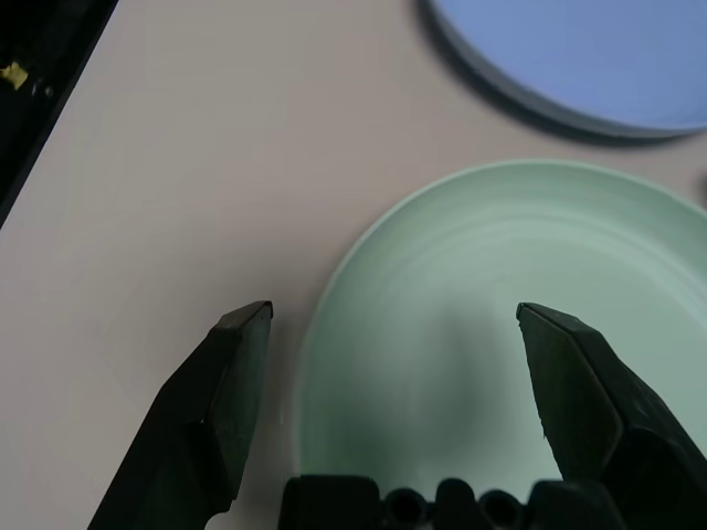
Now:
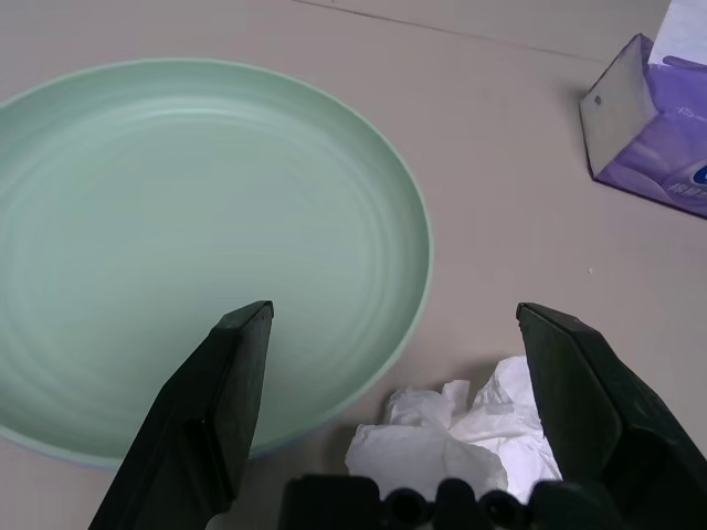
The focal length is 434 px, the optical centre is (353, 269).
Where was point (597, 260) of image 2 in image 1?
out of view
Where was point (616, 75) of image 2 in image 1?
out of view
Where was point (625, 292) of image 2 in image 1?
out of view
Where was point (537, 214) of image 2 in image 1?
out of view
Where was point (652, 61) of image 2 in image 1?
out of view
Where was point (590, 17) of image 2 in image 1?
out of view
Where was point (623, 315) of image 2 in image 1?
out of view
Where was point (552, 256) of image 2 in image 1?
out of view
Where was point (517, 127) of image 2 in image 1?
out of view
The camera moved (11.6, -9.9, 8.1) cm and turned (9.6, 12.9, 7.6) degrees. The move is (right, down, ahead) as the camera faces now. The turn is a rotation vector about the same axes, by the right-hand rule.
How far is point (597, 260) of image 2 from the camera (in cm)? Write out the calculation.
In image 1: out of view, so can't triangulate
Estimated depth ≈ 24.9 cm
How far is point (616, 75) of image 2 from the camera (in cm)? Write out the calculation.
In image 1: out of view, so can't triangulate
Estimated depth ≈ 29.2 cm
